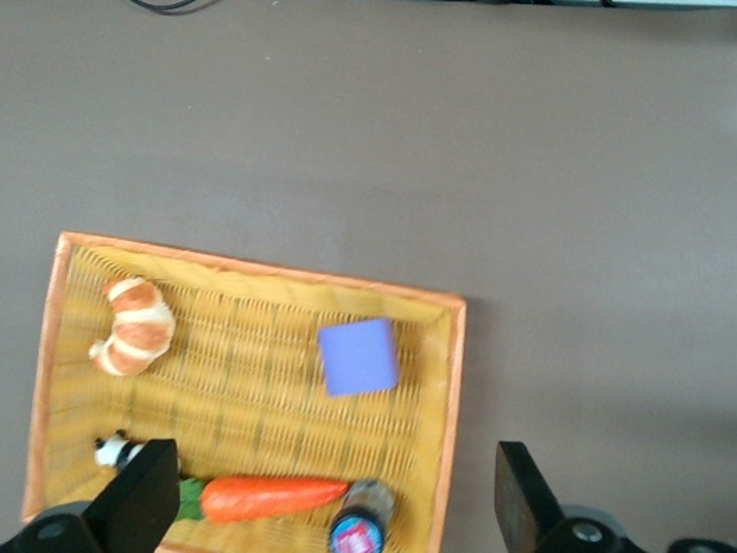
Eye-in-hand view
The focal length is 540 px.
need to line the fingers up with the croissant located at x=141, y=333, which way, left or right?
left
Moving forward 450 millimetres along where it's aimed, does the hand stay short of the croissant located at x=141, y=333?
nope
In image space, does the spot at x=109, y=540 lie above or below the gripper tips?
below
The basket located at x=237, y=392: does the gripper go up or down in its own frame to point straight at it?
down
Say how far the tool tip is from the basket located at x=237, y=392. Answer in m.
0.409 metres
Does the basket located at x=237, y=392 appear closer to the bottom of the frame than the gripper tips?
nope
